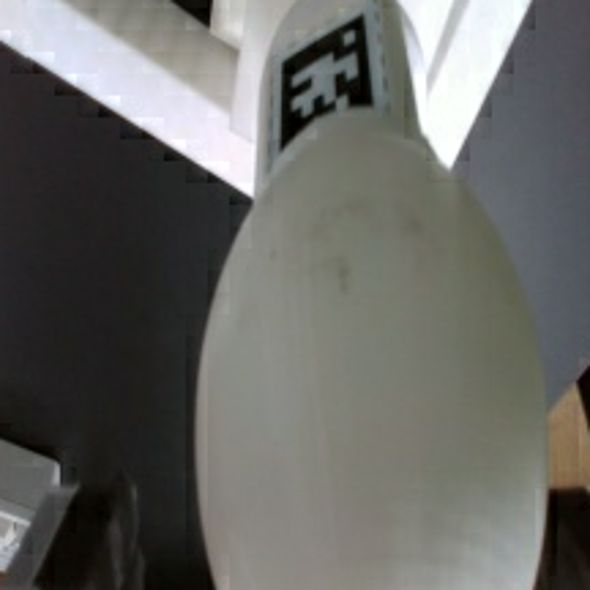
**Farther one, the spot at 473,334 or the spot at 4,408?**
spot at 4,408

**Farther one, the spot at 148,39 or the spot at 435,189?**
spot at 148,39

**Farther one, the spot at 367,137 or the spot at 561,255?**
spot at 561,255

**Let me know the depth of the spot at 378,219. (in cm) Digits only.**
6.4

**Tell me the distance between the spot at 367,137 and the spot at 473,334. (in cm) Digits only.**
2.4

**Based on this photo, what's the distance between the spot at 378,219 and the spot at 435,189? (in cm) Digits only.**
1.1

